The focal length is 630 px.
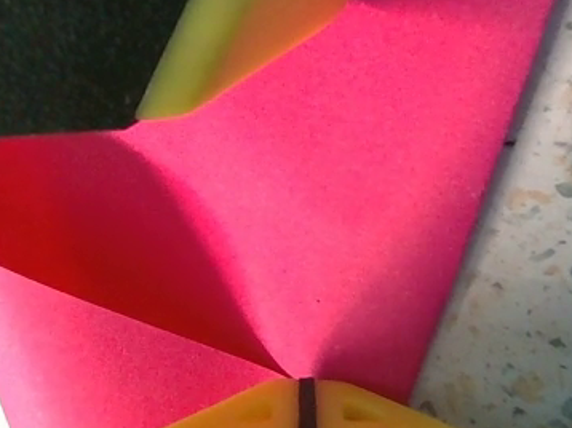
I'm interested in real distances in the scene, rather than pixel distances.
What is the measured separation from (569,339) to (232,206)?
2.00 inches

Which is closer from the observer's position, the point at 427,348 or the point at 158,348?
the point at 427,348

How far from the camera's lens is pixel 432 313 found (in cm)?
8.6

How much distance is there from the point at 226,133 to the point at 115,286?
1.44 inches

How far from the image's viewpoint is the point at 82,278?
0.114 m

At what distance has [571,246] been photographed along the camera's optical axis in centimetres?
7.6

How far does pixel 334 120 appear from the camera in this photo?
8.7 centimetres

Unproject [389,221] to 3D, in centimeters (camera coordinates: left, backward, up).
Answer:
(-1.4, -8.6, -0.1)

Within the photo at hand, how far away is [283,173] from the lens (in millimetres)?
92

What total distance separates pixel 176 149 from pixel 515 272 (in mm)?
55

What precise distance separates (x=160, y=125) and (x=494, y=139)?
53 millimetres

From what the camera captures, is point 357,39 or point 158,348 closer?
point 357,39

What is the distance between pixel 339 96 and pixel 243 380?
48 millimetres

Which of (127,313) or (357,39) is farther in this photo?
(127,313)

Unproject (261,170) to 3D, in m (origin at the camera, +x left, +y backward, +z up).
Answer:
(0.004, -0.094, 0.007)

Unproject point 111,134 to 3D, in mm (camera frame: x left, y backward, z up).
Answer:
(30, -108, 14)

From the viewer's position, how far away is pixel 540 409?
0.264 feet

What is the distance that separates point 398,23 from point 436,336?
4.3 centimetres

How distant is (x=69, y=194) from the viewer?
114mm

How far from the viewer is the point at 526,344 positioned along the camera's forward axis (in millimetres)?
80

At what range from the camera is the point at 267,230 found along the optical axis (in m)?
0.095
